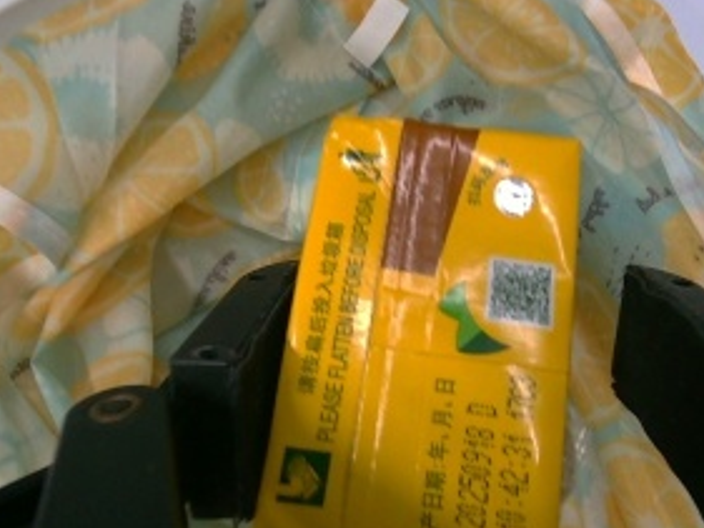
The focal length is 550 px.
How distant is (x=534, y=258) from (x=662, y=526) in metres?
0.124

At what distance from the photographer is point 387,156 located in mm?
85

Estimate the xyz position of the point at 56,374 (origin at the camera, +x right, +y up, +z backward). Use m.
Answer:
(-0.069, -0.026, -0.136)

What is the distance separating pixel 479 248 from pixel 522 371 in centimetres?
1.9

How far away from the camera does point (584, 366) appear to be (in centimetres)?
16.8

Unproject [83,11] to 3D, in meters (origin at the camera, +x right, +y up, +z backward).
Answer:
(-0.065, 0.062, -0.139)

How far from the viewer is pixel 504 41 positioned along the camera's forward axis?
0.166 metres

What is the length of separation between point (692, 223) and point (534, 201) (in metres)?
0.115

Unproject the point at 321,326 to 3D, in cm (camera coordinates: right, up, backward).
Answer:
(-0.4, -0.8, -7.0)

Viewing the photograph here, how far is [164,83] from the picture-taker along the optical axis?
0.139 metres

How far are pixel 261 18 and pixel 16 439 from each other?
0.396ft

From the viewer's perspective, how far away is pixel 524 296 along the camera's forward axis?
7.7 cm

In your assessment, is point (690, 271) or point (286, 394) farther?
point (690, 271)

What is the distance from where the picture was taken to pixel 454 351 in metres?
0.077

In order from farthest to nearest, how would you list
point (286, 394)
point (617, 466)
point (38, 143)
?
point (617, 466) > point (38, 143) > point (286, 394)

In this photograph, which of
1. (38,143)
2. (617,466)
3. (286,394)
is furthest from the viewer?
(617,466)

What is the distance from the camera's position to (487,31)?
0.166m

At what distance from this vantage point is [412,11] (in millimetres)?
164

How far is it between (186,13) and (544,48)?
100 millimetres

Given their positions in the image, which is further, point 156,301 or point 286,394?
point 156,301

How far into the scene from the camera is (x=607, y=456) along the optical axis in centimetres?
16.0

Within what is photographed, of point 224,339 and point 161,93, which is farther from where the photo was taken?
point 161,93
